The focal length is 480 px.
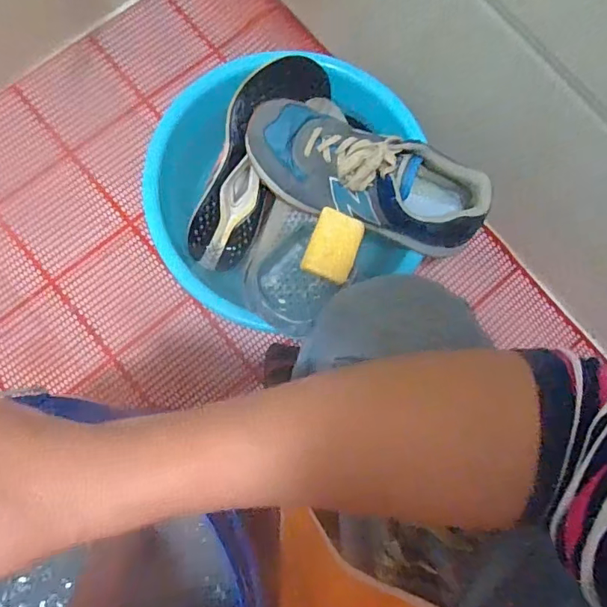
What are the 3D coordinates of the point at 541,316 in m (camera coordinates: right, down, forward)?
(0.360, 0.020, 0.722)

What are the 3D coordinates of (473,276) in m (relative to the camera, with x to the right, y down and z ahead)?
(0.258, -0.040, 0.725)

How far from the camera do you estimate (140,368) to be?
671 mm

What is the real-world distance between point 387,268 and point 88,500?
1.681 ft

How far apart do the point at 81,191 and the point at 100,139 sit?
0.086 meters

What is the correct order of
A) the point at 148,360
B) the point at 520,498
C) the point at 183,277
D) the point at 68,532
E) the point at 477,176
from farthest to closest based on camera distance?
the point at 148,360, the point at 183,277, the point at 477,176, the point at 520,498, the point at 68,532

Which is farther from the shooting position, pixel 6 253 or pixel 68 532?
pixel 6 253

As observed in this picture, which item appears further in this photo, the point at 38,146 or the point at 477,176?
the point at 38,146

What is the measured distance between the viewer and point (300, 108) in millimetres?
498

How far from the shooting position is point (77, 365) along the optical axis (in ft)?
2.175

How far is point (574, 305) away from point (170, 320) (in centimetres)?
60.2

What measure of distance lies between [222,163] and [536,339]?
52.2 centimetres

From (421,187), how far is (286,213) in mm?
161

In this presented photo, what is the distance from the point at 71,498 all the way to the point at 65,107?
28.43 inches

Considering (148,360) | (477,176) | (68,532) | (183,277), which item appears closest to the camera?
(68,532)

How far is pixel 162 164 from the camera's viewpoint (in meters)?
0.564

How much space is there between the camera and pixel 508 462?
0.195 metres

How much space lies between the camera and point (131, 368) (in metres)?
0.669

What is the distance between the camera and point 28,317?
0.671 meters

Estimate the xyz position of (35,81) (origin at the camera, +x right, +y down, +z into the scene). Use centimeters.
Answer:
(-40.4, -33.4, 72.0)

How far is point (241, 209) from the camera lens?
586 mm

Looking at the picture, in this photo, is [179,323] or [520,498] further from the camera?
[179,323]

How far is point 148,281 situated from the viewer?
2.279 ft
